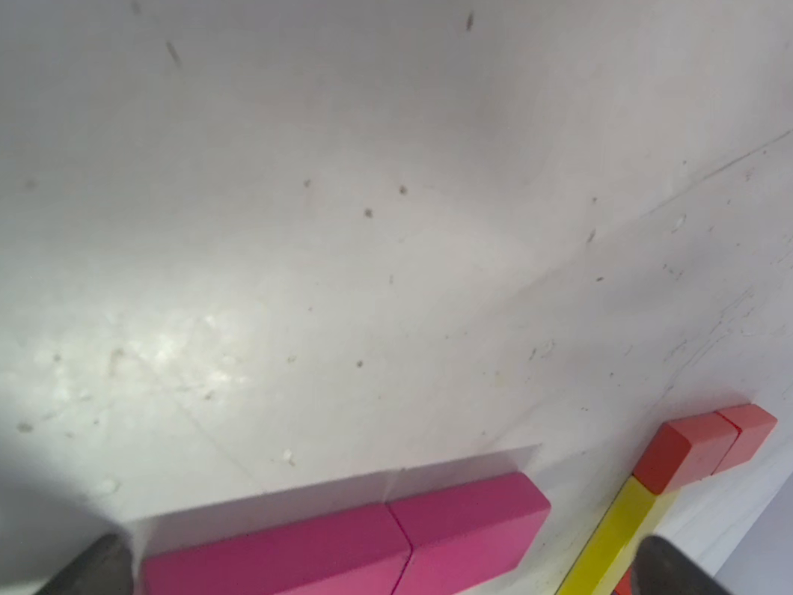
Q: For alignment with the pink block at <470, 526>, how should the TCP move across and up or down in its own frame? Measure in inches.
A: Right: 0.9 in / down: 1.4 in
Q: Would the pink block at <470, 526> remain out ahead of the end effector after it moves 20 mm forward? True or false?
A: True
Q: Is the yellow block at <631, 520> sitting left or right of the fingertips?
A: Right
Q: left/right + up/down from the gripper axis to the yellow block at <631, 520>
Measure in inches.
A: Right: 4.6 in / down: 4.6 in
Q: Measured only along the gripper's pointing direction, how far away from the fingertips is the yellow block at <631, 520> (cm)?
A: About 10.4 cm
